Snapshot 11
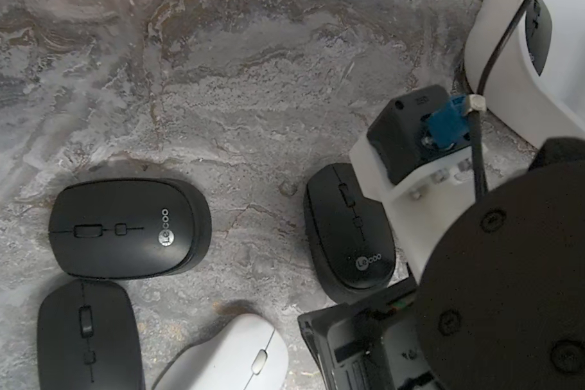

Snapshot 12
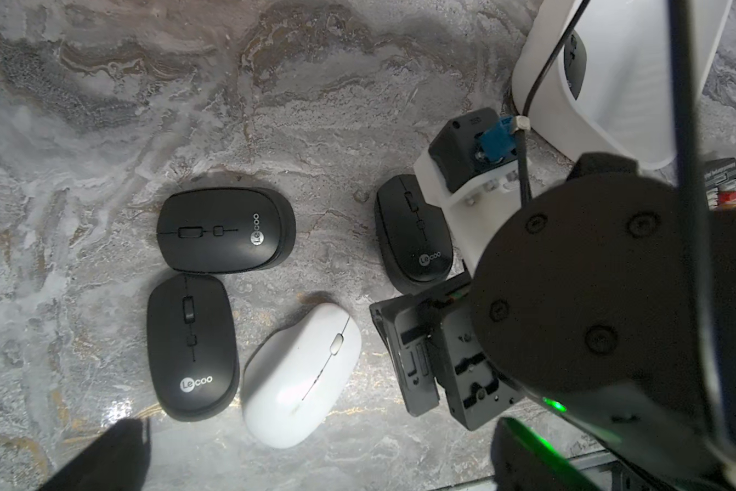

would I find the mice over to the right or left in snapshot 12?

Left

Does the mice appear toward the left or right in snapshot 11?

Left

